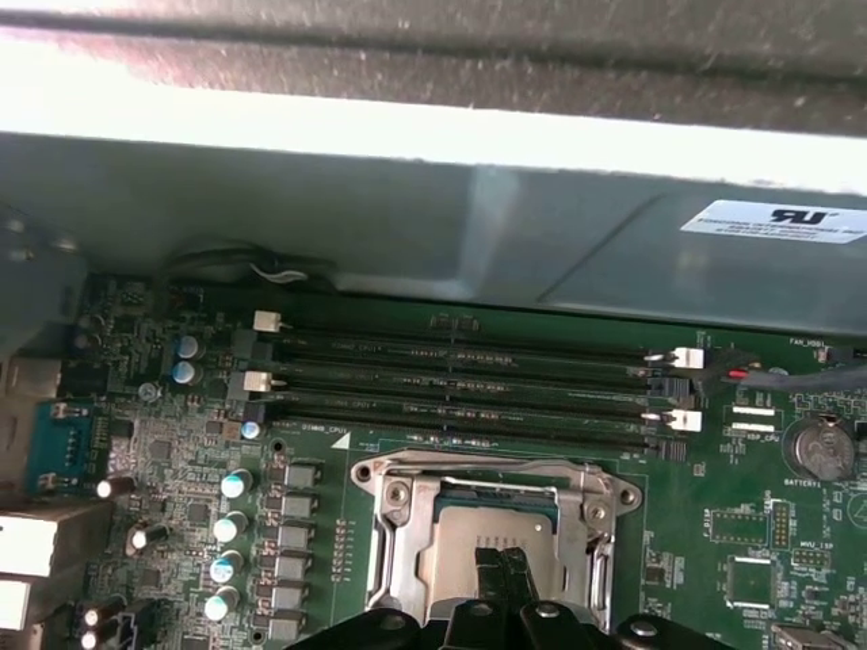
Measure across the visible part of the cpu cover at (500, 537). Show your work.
Actual size ≈ 8.3 cm
Edge pixels: (371, 534), (615, 541)
Size in pixels = √((615 − 371)² + (541 − 534)²) = 244 px
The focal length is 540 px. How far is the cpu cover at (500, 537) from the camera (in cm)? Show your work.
Depth = focal length × actual size ÷ size in pixels = 540 × 8.3 ÷ 244 = 18.4 cm
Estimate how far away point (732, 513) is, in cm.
18.9
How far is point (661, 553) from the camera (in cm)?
18.8
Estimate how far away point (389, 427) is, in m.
0.192
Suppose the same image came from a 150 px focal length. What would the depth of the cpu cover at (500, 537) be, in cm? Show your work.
Depth = focal length × actual size ÷ size in pixels = 150 × 8.3 ÷ 244 = 5.1 cm
